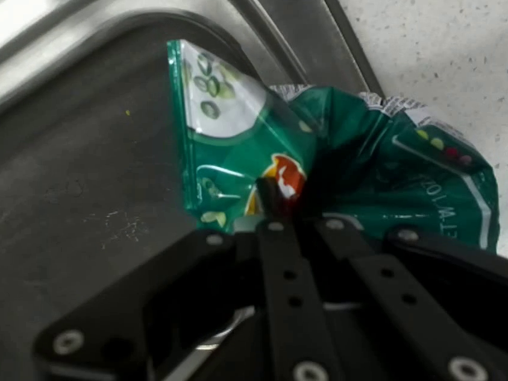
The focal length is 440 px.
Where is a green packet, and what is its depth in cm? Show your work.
Position in the image: (390, 169)
Opposite edges: (177, 128), (497, 211)
Size in the image = sqrt((497 - 177)^2 + (211 - 128)^2) = 331 px
Actual size: about 11.1 cm
Depth = focal length * actual size / size in the image = 440 * 11.1 / 331 = 14.8 cm
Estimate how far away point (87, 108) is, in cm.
36.6
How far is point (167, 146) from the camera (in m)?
0.382
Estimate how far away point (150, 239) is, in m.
0.429
